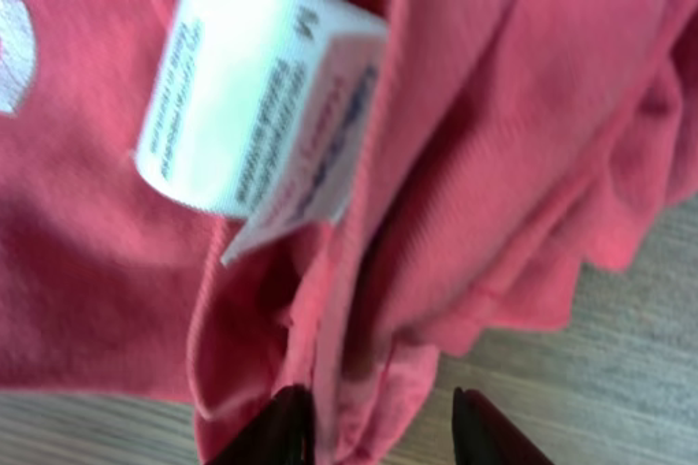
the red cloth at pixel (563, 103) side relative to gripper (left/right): right
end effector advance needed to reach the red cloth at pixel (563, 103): 1.1 inches
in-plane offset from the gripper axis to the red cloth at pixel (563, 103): 1.5 inches right, 2.3 inches up
